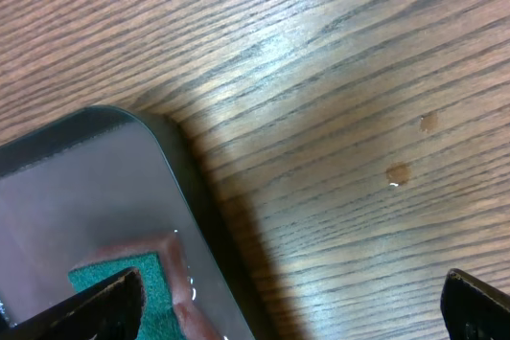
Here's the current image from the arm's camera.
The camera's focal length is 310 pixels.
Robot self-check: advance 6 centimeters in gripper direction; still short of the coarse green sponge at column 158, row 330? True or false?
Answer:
False
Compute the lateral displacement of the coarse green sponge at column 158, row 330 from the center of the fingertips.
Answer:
Left: 7.5 centimeters
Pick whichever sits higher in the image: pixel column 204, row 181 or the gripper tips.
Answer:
Pixel column 204, row 181
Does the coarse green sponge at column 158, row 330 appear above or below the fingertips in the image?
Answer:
Below
